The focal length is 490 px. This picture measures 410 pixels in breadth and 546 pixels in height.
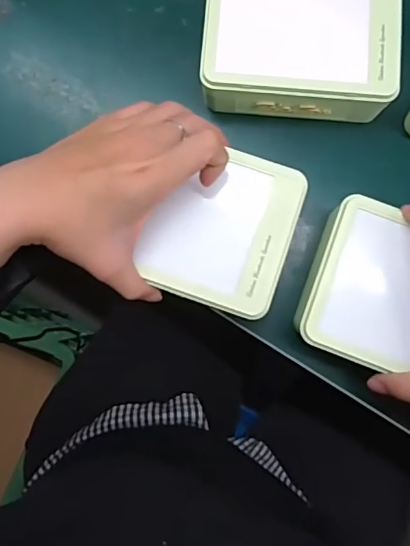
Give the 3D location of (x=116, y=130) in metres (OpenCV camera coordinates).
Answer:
(-0.055, -0.089, 0.295)

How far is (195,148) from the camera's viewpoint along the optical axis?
0.28m

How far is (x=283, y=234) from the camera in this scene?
1.048 ft

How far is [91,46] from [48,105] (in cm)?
6.0

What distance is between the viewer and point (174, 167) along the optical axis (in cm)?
28.1

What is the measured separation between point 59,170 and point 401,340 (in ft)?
0.78

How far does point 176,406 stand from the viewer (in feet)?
1.69

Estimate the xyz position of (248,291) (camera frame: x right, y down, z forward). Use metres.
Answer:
(0.028, 0.010, 0.319)

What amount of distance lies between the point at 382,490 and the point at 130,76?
447 millimetres

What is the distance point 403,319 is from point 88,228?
0.21 metres

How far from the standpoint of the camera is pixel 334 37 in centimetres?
32.7

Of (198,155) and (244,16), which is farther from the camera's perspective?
(244,16)

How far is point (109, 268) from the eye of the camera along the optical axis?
302 mm

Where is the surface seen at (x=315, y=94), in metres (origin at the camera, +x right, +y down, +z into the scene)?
(0.079, -0.128, 0.333)

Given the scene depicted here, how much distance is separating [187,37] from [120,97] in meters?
0.07

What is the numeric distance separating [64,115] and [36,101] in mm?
27

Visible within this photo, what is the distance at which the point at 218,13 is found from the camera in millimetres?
328

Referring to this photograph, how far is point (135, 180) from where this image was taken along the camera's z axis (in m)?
0.28

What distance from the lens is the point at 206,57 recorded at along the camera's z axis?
1.076 ft

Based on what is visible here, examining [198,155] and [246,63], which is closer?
[198,155]

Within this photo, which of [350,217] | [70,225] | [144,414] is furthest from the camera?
[144,414]

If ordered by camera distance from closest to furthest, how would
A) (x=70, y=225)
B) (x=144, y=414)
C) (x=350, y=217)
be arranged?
(x=70, y=225) → (x=350, y=217) → (x=144, y=414)
